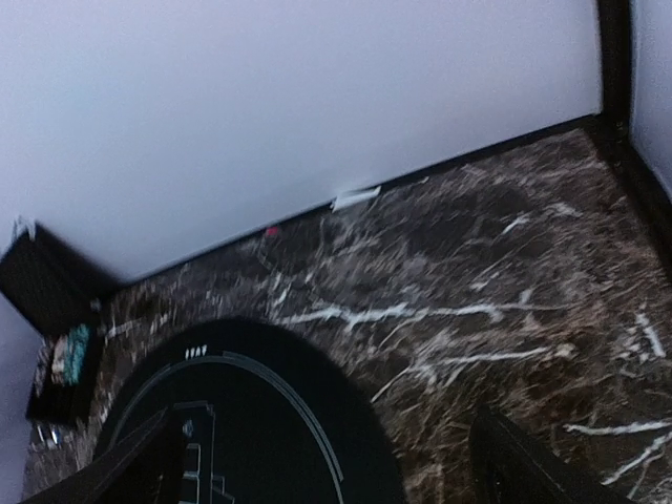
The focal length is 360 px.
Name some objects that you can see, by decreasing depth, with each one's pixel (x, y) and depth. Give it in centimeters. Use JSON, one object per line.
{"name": "black box", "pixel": [38, 284], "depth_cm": 53.5}
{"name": "small white object", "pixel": [347, 200], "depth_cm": 42.8}
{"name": "black round cooktop", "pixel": [265, 416], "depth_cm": 32.2}

